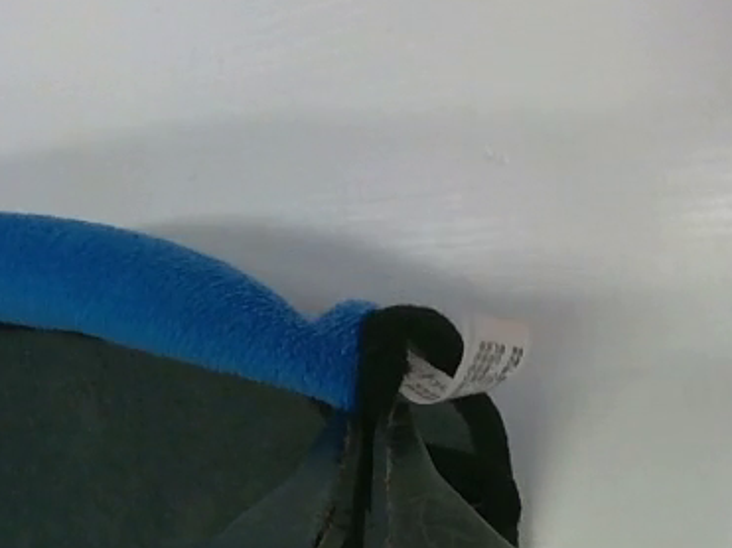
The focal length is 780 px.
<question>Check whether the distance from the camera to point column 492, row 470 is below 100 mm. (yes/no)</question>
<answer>no</answer>
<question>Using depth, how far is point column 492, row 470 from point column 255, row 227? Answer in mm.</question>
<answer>about 119 mm</answer>
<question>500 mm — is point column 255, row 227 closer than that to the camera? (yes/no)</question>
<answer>yes</answer>
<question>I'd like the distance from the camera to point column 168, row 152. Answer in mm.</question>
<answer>about 296 mm</answer>
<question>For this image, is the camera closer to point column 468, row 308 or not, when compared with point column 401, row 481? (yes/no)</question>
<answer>no</answer>
